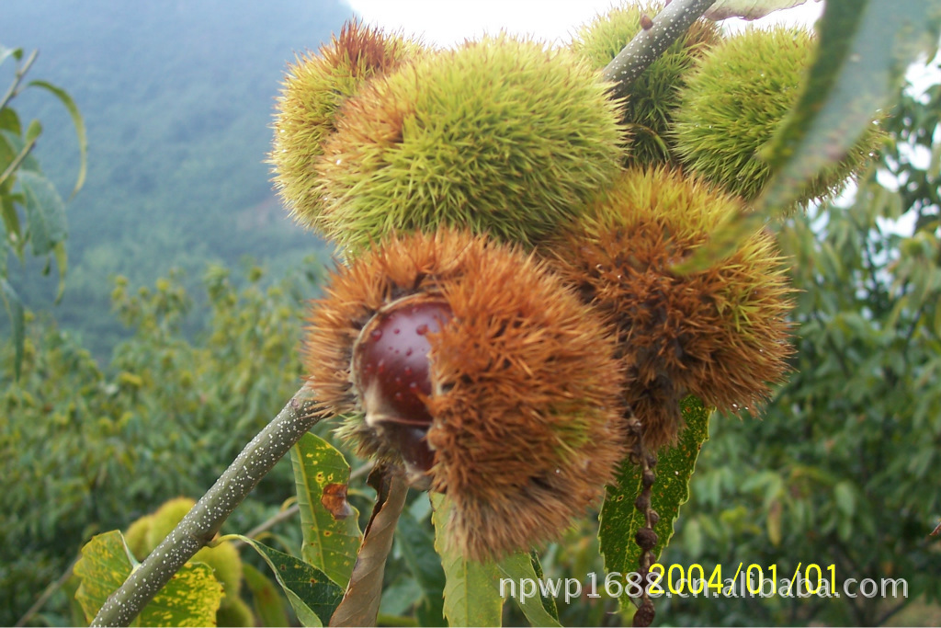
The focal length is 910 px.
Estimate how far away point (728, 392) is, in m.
0.214
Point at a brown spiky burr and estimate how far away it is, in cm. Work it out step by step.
Pixel: (471, 382)
Edge pixels: (350, 264), (593, 498)
Apparent span = √((593 − 350)² + (498 − 264)²) = 337 px
True span ≈ 6.7 cm
Distance = focal length × true span ÷ apparent span = 910 × 6.7 ÷ 337 = 18.1 cm
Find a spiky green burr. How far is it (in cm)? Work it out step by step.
Pixel: (470, 146)
Edge pixels: (323, 180), (617, 112)
Apparent span = √((617 − 323)² + (180 − 112)²) = 302 px
True span ≈ 7.0 cm
Distance = focal length × true span ÷ apparent span = 910 × 7.0 ÷ 302 = 21.1 cm
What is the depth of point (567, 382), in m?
0.178
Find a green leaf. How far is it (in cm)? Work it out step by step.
Pixel: (661, 495)
Edge pixels: (606, 570), (706, 407)
Apparent span = √((706 − 606)² + (570 − 407)²) = 191 px
True span ≈ 5.3 cm
Distance = focal length × true span ÷ apparent span = 910 × 5.3 ÷ 191 = 25.3 cm
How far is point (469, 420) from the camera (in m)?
0.174
